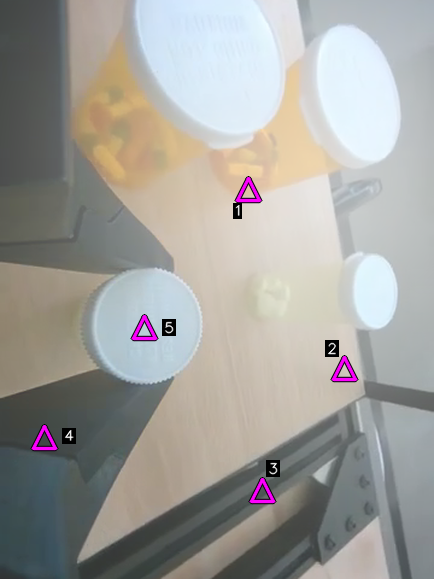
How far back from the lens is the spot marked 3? Around 8.6 inches
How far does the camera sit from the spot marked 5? Around 3.1 inches
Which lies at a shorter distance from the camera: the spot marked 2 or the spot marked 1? The spot marked 1
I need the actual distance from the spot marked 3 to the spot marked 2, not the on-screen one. Around 3.2 inches
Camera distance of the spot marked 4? Around 2.6 inches
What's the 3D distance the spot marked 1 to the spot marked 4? Around 5.2 inches
